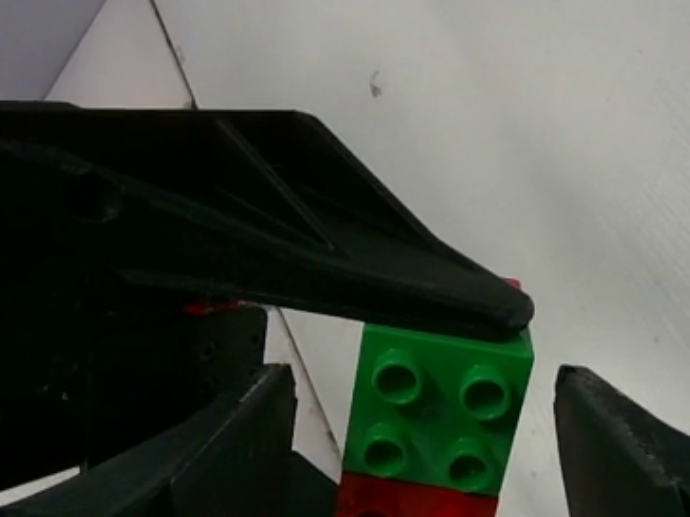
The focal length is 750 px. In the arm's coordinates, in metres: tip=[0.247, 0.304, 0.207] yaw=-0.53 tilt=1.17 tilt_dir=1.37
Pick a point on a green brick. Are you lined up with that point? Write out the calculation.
Green brick: at (438, 400)
Spot straight below the gripper: (422, 379)
Gap right in the image ≈ 0.010 m
Gap up in the image ≈ -0.005 m
Image right, in the arm's axes = (cos(yaw), sin(yaw)) = (cos(-0.53), sin(-0.53)) = (0.863, -0.506)
Image up, in the arm's axes = (-sin(yaw), cos(yaw)) = (0.506, 0.863)
Move = gap right × image right + gap up × image up = 0.010 × (0.863, -0.506) + (-0.005) × (0.506, 0.863) = (0.006, -0.009) m
Goal = tip + move = (0.247, 0.304) + (0.006, -0.009) = (0.253, 0.295) m
Distance to move = √(0.006² + (-0.009)²) = 0.011 m
Lined up (within 0.02 m)? 0.011 < 0.02, so yes
